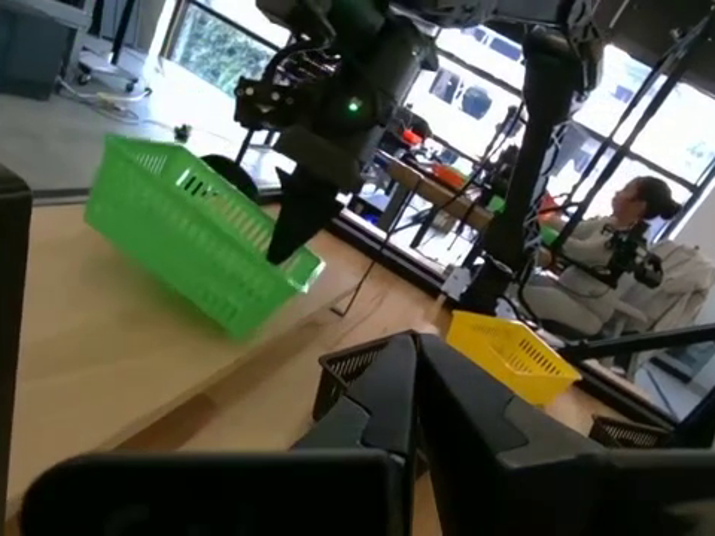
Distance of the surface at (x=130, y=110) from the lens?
137.1 inches
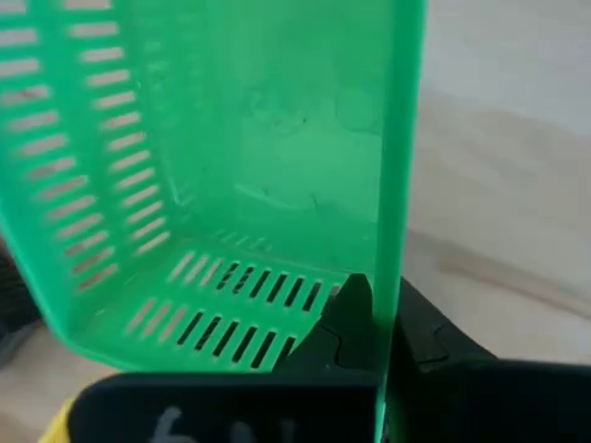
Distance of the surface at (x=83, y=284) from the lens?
6.6 inches
